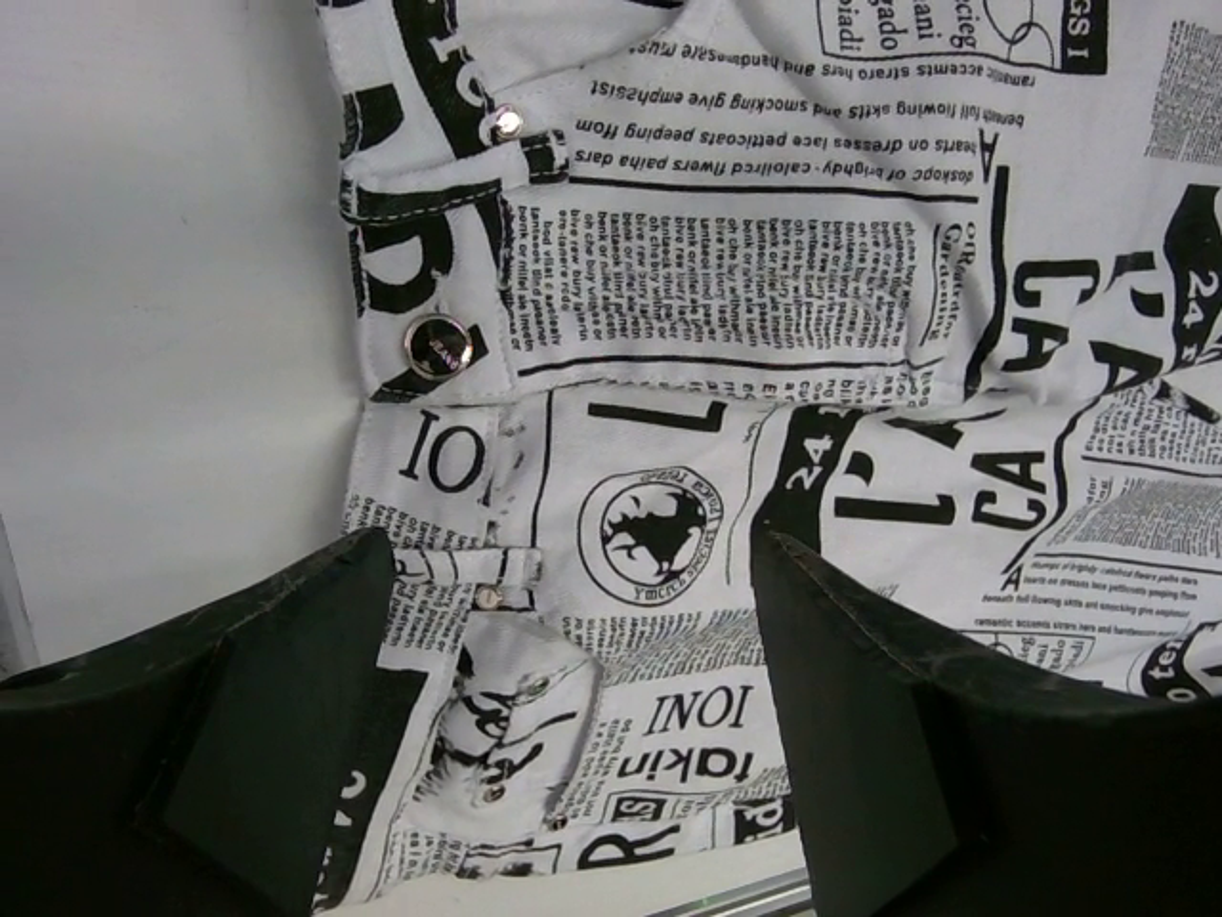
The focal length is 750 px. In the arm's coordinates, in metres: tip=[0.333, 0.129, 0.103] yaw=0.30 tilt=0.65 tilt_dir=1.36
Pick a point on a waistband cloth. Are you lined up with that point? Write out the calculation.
Waistband cloth: at (726, 363)
Spot straight below the gripper: (492, 449)
Error right in the picture ≈ 0.065 m
Error up in the picture ≈ 0.022 m
Picture right, in the arm's axes = (cos(yaw), sin(yaw)) = (cos(0.30), sin(0.30)) = (0.955, 0.296)
Picture up, in the arm's axes = (-sin(yaw), cos(yaw)) = (-0.296, 0.955)
Move = error right * picture right + error up * picture up = 0.065 * (0.955, 0.296) + 0.022 * (-0.296, 0.955) = (0.056, 0.040) m
New position = tip + move = (0.333, 0.129) + (0.056, 0.040) = (0.389, 0.169) m
Distance to move = sqrt(0.056^2 + 0.040^2) = 0.069 m
Lined up (within 0.02 m)? 0.069 >= 0.02, so no
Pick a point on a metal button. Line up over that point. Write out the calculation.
Metal button: at (434, 346)
Spot straight below the gripper: (492, 449)
Error right in the picture ≈ -0.015 m
Error up in the picture ≈ 0.030 m
Picture right, in the arm's axes = (cos(yaw), sin(yaw)) = (cos(0.30), sin(0.30)) = (0.955, 0.296)
Picture up, in the arm's axes = (-sin(yaw), cos(yaw)) = (-0.296, 0.955)
Move = error right * picture right + error up * picture up = -0.015 * (0.955, 0.296) + 0.030 * (-0.296, 0.955) = (-0.023, 0.024) m
New position = tip + move = (0.333, 0.129) + (-0.023, 0.024) = (0.310, 0.153) m
Distance to move = sqrt((-0.023)^2 + 0.024^2) = 0.033 m
Lined up already (within 0.02 m)? 0.033 >= 0.02, so no
